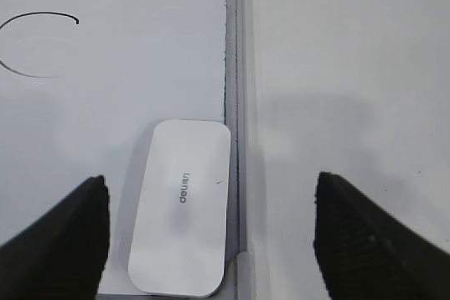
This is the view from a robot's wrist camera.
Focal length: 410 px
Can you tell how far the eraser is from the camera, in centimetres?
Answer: 27.8 cm
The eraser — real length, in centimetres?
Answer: 13.2 cm
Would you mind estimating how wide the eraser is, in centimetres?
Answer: 6.0 cm
